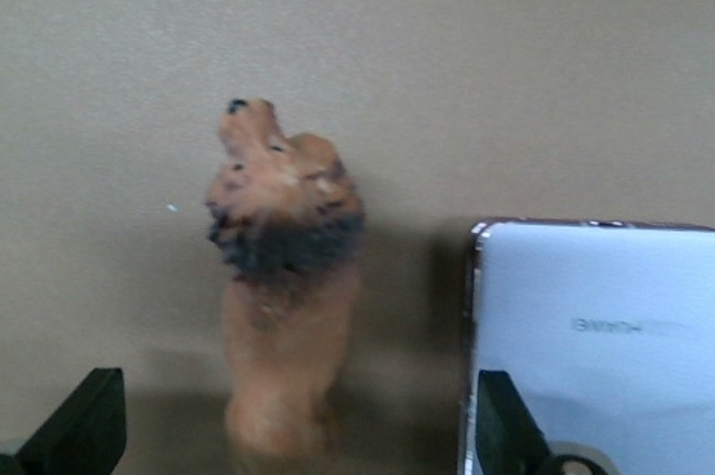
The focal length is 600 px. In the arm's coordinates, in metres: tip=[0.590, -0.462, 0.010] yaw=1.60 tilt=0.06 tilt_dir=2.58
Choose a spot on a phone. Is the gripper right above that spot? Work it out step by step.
Phone: at (604, 316)
Spot straight below the gripper: (302, 383)
Gap right in the image ≈ 0.085 m
Gap up in the image ≈ 0.015 m
Image right, in the arm's axes = (cos(yaw), sin(yaw)) = (cos(1.60), sin(1.60)) = (-0.029, 1.000)
Image up, in the arm's axes = (-sin(yaw), cos(yaw)) = (-1.000, -0.029)
Move = gap right · image right + gap up · image up = 0.085 · (-0.029, 1.000) + 0.015 · (-1.000, -0.029) = (-0.017, 0.085) m
Goal = tip + move = (0.590, -0.462) + (-0.017, 0.085) = (0.573, -0.377) m
Length of the move = √((-0.017)² + 0.085²) = 0.087 m
Lined up (within 0.02 m)? 0.087 ≥ 0.02, so no
